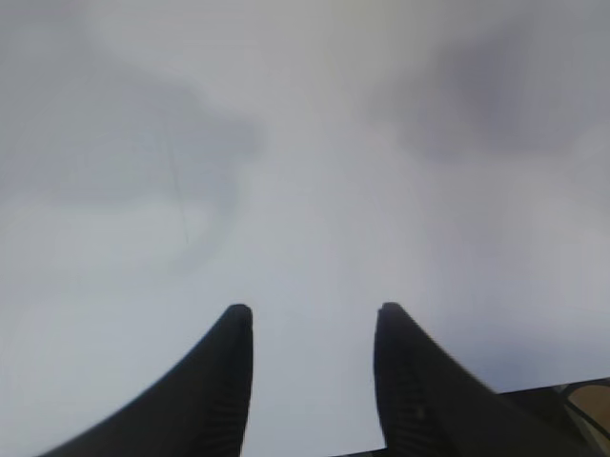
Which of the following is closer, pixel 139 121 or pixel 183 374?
pixel 183 374

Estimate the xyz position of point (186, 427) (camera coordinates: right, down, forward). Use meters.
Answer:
(-0.017, 0.031, 0.068)

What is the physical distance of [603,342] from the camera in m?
0.286

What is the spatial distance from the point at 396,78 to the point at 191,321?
17.4cm

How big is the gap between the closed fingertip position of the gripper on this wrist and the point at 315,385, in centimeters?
16.5

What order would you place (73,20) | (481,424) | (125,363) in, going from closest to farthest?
(481,424)
(73,20)
(125,363)

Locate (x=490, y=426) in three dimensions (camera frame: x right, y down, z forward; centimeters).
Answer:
(2.7, 3.1, 6.9)

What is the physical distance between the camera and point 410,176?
0.262 metres

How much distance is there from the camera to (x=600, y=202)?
27.4cm

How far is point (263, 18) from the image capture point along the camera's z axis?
24.4cm

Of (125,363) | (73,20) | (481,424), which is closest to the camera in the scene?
(481,424)

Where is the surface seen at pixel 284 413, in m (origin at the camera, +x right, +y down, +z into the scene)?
(-0.012, 0.116, 0.272)

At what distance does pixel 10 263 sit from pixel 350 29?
21.6 cm

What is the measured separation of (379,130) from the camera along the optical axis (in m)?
0.257

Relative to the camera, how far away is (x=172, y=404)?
0.075 m

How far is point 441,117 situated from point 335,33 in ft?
0.240

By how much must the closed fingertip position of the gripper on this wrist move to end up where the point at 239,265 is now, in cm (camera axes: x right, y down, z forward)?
(-3.8, -0.3, 13.8)

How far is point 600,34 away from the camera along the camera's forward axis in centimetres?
26.1

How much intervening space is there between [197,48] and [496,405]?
0.723 ft

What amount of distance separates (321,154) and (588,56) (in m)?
0.158

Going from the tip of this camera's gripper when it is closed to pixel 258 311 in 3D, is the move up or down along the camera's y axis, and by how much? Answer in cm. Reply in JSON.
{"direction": "down", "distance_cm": 2.4}

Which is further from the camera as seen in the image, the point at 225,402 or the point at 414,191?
the point at 414,191

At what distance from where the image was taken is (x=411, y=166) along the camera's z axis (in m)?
0.261

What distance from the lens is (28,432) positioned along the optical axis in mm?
258

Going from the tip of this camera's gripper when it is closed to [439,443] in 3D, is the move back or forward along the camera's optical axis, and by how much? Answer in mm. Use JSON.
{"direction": "back", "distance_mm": 49}

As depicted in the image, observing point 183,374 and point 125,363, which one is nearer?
point 183,374

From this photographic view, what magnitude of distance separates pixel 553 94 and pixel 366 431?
22.0cm
